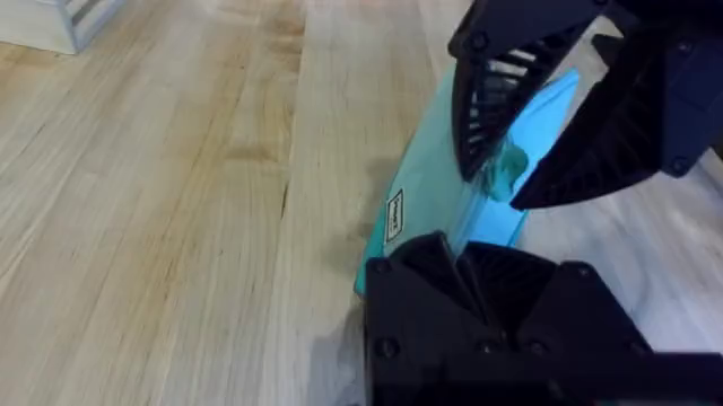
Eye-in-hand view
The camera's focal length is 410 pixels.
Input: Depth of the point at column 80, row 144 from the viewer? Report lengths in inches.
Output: 11.3 inches
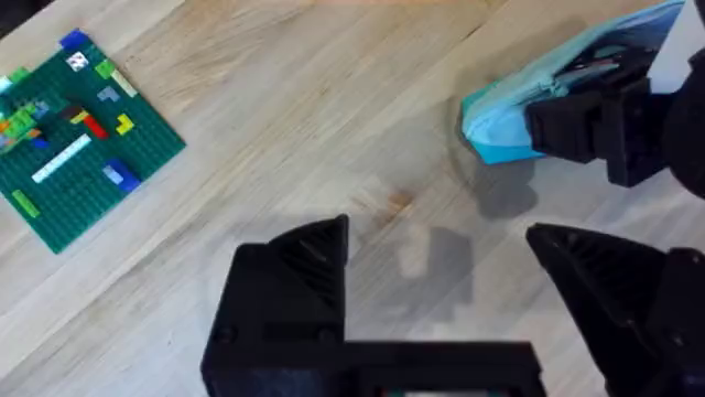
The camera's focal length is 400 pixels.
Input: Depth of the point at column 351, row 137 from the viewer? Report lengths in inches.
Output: 16.5 inches
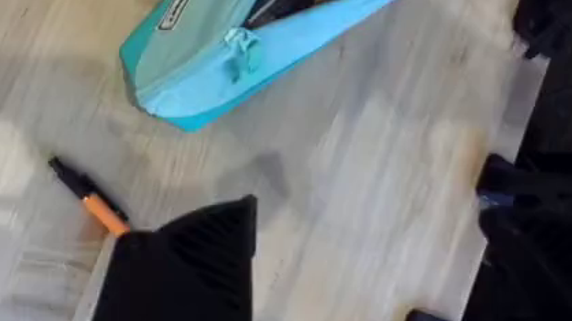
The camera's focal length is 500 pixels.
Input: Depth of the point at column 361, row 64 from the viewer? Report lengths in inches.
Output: 17.4 inches
